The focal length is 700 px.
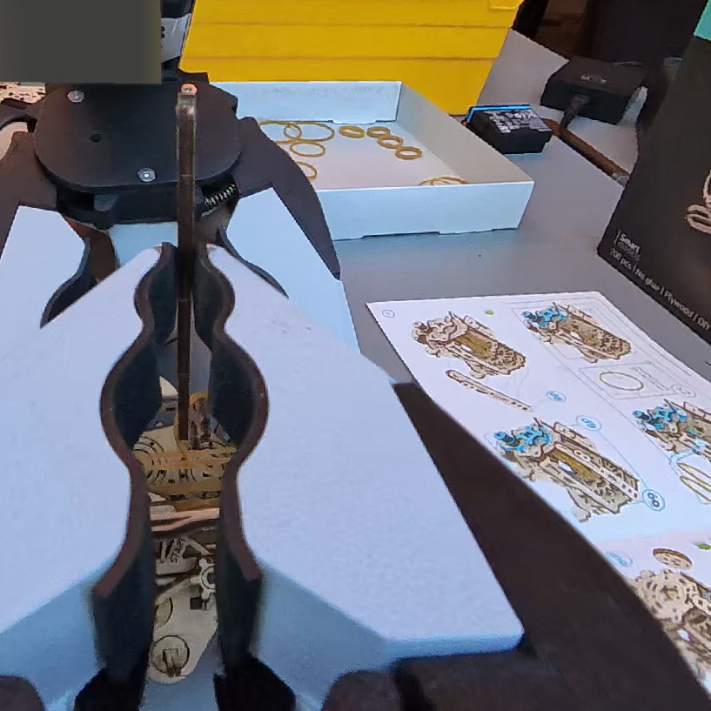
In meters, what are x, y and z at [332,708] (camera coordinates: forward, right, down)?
(0.061, -0.003, 0.029)

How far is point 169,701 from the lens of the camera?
0.666 feet

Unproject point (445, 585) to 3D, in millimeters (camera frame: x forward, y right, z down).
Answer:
(75, 7, 22)

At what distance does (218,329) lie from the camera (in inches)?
4.10

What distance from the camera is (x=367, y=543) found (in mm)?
77

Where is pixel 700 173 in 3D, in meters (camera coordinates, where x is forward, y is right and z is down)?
(0.408, 0.168, -0.096)

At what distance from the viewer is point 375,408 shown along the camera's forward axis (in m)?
0.094

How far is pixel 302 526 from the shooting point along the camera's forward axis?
0.077 meters

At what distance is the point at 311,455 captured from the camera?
0.086 meters

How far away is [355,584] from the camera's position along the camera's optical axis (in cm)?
7.3

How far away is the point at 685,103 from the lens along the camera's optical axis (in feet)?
1.340

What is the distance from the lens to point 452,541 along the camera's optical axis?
0.259 ft
